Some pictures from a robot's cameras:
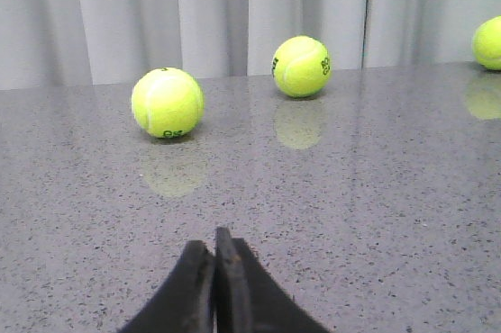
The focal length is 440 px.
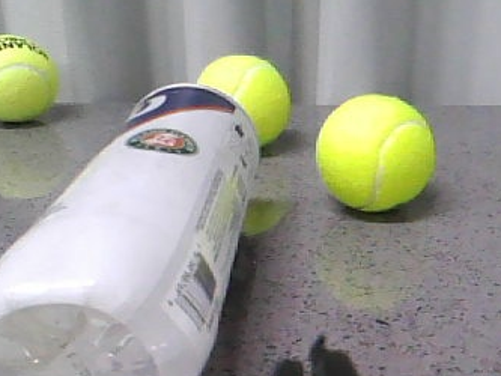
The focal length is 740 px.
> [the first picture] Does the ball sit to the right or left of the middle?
Left.
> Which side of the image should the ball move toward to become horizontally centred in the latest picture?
Left.
